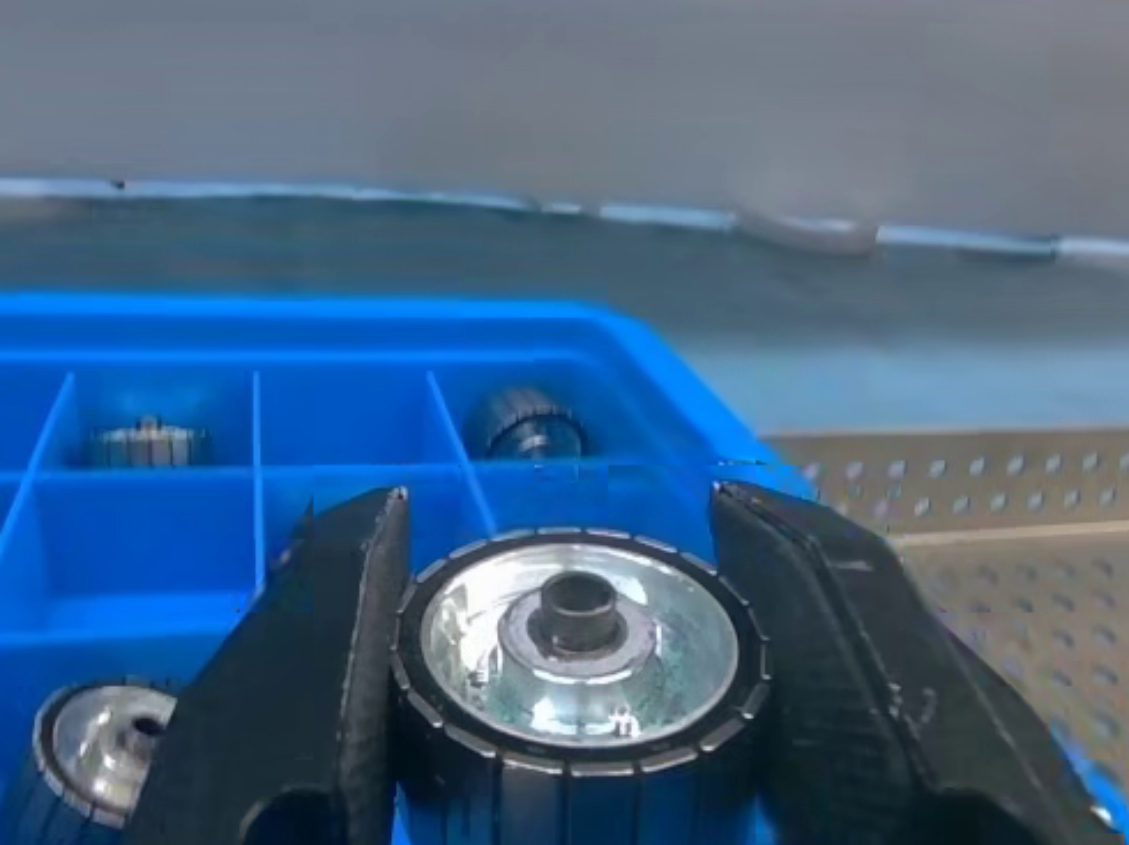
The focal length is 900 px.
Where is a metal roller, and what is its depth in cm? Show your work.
Position in the image: (581, 671)
Endpoints: (399, 731), (754, 731)
Apparent size = 754 - 399 = 355 px
True size ≈ 2.8 cm
Distance from the camera = focal length · true size / apparent size = 900 · 2.8 / 355 = 7.1 cm
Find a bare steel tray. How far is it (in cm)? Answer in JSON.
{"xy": [1051, 542], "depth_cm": 29.8}
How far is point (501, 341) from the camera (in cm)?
27.9
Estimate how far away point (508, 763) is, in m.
0.068
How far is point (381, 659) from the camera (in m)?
0.072
